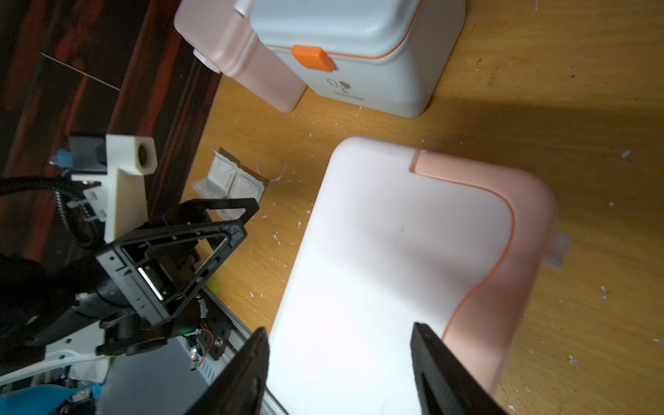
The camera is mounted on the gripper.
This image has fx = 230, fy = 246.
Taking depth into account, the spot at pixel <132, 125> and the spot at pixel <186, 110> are thirteen centimetres apart.
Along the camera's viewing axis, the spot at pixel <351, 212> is seventeen centimetres out.
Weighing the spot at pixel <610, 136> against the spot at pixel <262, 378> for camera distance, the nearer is the spot at pixel <262, 378>.
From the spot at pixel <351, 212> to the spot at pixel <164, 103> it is sixty-six centimetres.
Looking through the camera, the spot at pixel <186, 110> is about sixty-three centimetres away.
